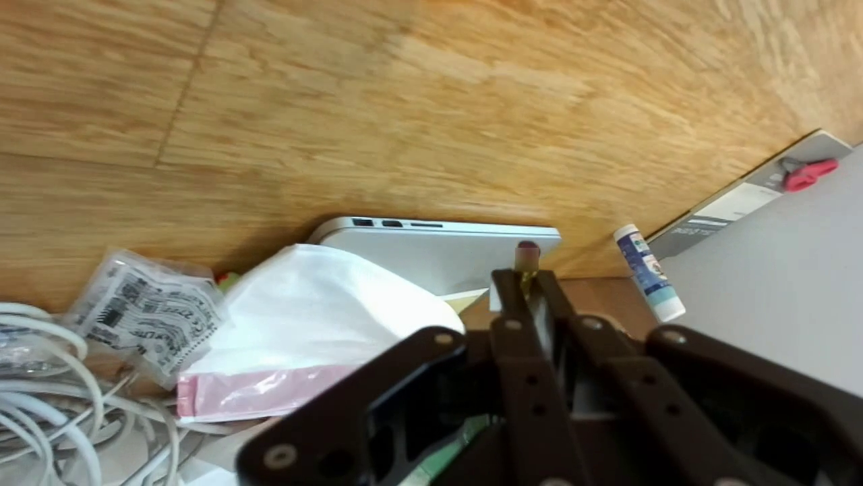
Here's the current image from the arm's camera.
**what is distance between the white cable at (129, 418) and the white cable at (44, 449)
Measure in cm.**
In the real scene, the white cable at (129, 418) and the white cable at (44, 449) are separated by 4.5 cm, point to point.

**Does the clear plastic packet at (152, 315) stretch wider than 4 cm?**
yes

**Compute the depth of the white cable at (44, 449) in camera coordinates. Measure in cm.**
In this image, the depth of the white cable at (44, 449) is roughly 26.1 cm.

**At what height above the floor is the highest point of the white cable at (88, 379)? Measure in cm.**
The top of the white cable at (88, 379) is 4.4 cm above the floor.

